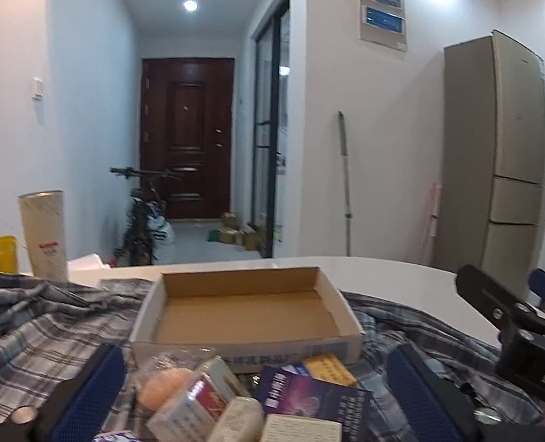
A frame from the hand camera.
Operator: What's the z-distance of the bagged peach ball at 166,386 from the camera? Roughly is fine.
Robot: I'd estimate 9 inches.
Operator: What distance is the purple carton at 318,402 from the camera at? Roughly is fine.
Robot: Estimated at 9 inches.
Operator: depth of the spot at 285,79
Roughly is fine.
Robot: The spot at 285,79 sits about 98 inches away.
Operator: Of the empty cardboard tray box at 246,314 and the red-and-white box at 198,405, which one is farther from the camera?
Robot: It's the empty cardboard tray box.
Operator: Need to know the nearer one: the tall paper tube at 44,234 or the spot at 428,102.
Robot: The tall paper tube at 44,234, by the look of it.
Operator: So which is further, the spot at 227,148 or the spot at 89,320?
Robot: I'd go with the spot at 227,148.
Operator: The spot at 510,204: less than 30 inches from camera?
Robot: No.
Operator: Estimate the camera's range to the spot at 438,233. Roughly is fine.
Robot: 76 inches, roughly.
